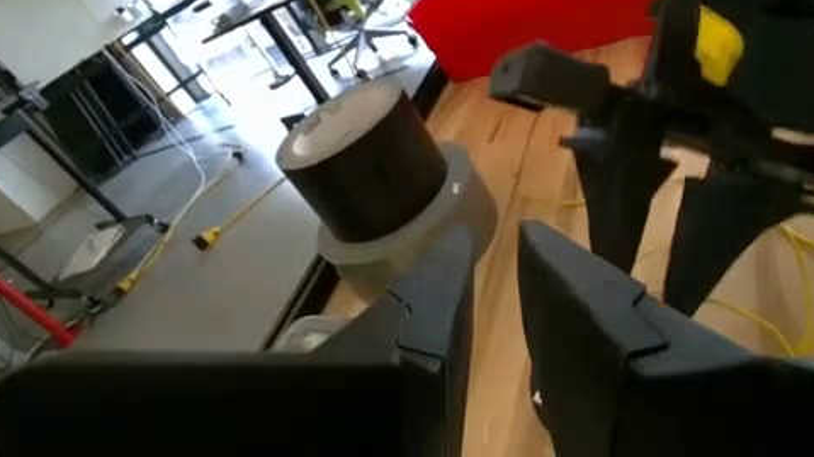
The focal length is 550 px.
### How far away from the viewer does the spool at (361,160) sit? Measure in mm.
364 millimeters

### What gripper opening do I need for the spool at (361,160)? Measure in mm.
99 millimeters

